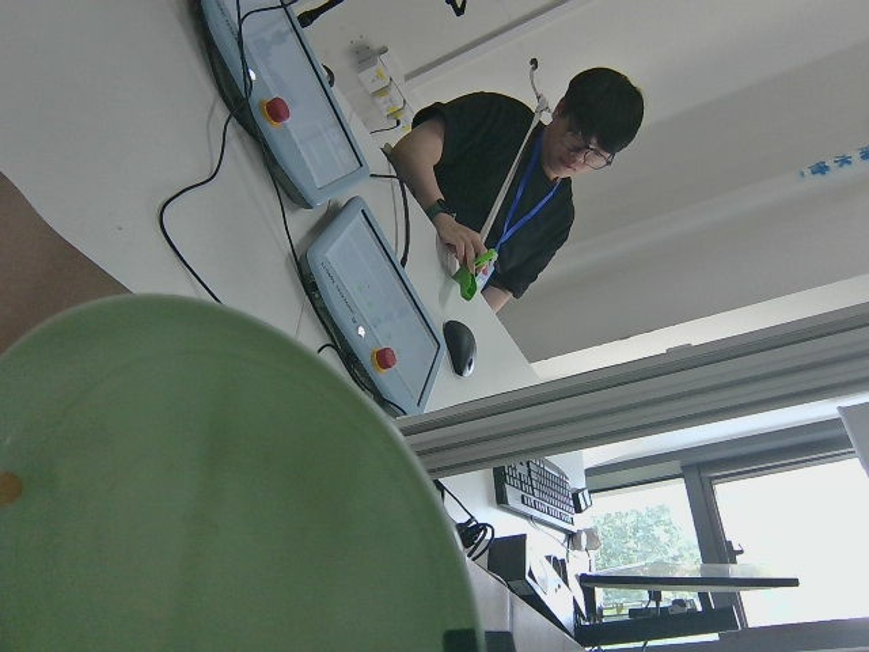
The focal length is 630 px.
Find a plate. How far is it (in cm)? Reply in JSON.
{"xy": [222, 499], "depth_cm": 21.4}
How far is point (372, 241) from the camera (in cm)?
94.0
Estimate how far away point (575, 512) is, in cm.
151.1
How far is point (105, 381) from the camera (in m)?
0.210
